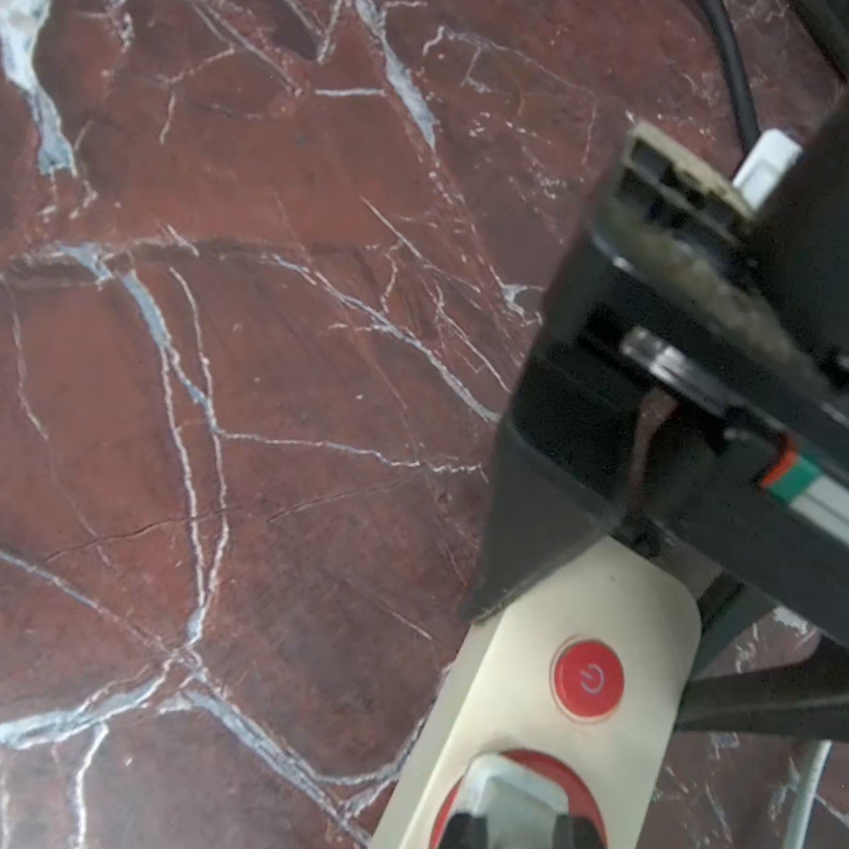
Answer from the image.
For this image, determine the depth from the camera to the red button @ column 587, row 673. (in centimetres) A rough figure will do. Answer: 14
